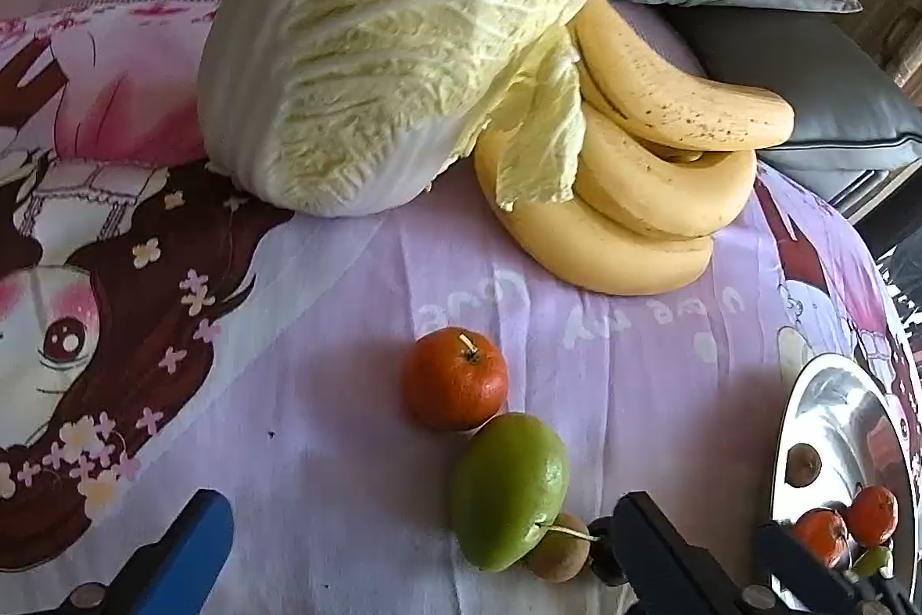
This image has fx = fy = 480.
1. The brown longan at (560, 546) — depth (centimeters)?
Roughly 15.3 centimeters.
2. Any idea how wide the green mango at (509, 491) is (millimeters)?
Roughly 39 millimeters.
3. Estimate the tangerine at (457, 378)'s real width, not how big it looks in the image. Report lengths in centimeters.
Roughly 3.8 centimeters.
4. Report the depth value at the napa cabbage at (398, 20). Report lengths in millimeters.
Roughly 97 millimeters.
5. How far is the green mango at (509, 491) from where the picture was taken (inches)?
Roughly 5.7 inches.
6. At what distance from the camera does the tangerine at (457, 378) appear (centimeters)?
Roughly 15.8 centimeters.
